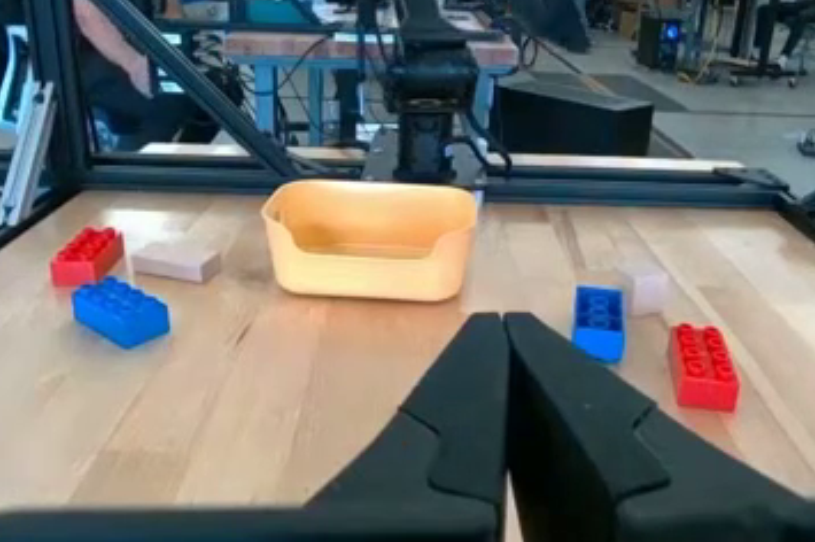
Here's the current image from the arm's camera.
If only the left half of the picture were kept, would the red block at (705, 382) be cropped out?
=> yes
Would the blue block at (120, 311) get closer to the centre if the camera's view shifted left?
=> yes
